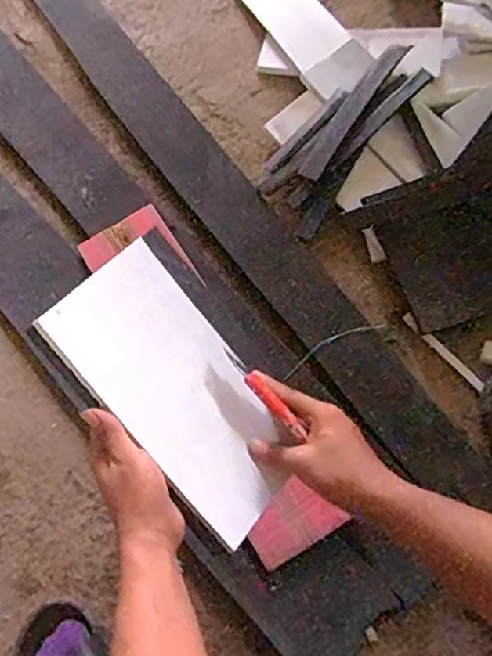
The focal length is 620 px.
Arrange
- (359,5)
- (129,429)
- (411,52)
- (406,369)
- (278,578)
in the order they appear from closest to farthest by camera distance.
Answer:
(129,429), (278,578), (406,369), (411,52), (359,5)

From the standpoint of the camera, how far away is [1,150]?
0.923m

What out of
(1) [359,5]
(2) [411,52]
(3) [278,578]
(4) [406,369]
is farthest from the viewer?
(1) [359,5]

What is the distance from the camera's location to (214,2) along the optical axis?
1047 mm

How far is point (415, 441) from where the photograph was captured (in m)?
0.797

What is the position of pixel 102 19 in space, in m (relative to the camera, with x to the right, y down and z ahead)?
(-0.245, -0.527, 1.010)

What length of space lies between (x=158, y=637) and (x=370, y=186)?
25.54 inches

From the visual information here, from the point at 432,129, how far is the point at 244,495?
23.65 inches

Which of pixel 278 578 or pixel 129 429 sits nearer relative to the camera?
pixel 129 429

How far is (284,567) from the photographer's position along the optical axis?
73.8 centimetres

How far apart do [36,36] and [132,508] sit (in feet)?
2.789

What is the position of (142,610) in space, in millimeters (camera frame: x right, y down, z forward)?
(-76, 204, 462)

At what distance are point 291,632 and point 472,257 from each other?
0.517 m

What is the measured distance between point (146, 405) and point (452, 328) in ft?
1.510

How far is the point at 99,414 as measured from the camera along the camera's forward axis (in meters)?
0.553

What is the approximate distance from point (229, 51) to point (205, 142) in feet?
0.653

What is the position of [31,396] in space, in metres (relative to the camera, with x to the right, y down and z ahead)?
(-0.279, 0.089, 0.798)

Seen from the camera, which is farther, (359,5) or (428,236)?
(359,5)

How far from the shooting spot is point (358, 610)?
734 mm

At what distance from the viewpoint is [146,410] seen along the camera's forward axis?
568 mm

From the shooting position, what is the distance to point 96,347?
0.558 m

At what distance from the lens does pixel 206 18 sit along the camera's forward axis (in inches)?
40.70

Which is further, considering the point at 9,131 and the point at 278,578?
the point at 9,131
